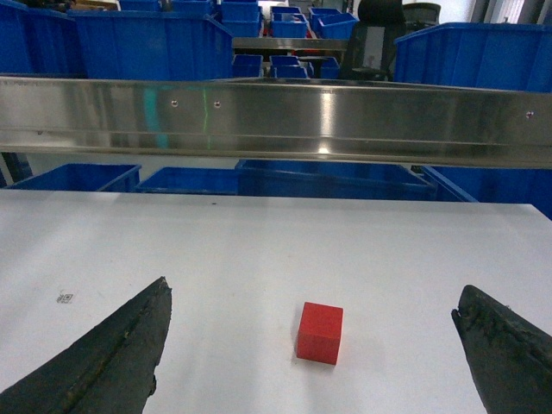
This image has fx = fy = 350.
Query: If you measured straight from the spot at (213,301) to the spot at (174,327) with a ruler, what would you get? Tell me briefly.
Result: The distance separating the spot at (213,301) and the spot at (174,327) is roughly 47 millimeters.
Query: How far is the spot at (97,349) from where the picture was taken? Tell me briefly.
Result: The estimated depth of the spot at (97,349) from the camera is 70 millimeters.
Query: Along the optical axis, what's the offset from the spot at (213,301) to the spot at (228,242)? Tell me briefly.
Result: With the spot at (213,301) set to zero depth, the spot at (228,242) sits at 89 millimeters.
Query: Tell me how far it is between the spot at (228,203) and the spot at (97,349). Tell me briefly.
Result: The real-world distance between the spot at (228,203) and the spot at (97,349) is approximately 472 millimeters.
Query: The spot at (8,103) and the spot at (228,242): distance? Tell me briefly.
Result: The distance of the spot at (8,103) from the spot at (228,242) is about 352 millimeters.
